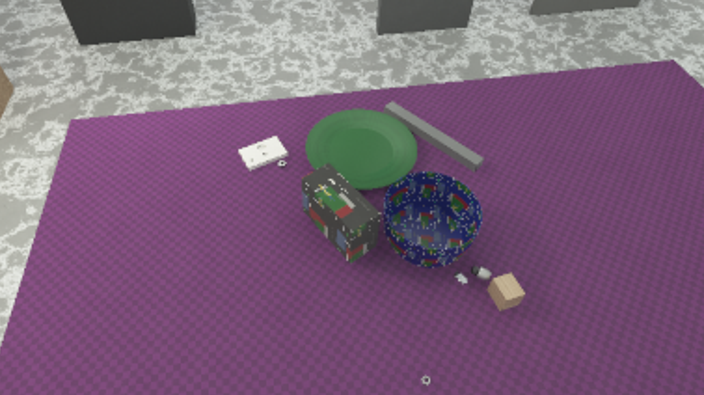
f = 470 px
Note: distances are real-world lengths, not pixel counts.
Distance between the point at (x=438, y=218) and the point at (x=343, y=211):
242 mm
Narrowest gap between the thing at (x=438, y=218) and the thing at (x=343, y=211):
12 mm
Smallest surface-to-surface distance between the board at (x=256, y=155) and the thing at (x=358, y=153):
44 mm
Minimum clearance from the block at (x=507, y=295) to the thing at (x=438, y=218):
68 mm
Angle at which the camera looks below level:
52°
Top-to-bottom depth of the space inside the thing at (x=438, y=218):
93 mm
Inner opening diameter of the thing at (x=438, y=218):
185 mm
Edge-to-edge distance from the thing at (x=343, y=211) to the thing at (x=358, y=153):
28 mm
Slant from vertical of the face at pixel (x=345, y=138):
88°
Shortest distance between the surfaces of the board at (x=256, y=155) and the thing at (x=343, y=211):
159 mm
